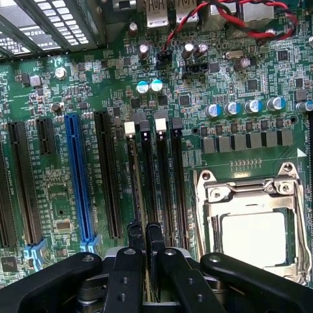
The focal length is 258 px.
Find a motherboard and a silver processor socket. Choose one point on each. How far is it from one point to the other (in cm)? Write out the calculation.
Motherboard: at (58, 196), depth ≈ 18.8 cm
Silver processor socket: at (254, 227), depth ≈ 17.5 cm
Gap in the image plane ≈ 14.0 cm
Depth gap = 18.8 - 17.5 = 1.3 cm
Total distance = sqrt(gap in the image plane^2 + depth gap^2) = sqrt(14.0^2 + 1.3^2) = 14.1 cm
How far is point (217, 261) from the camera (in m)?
0.097
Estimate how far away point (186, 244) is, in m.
0.183
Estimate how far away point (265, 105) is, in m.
0.172
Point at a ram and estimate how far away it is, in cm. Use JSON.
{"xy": [139, 190], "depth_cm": 17.8}
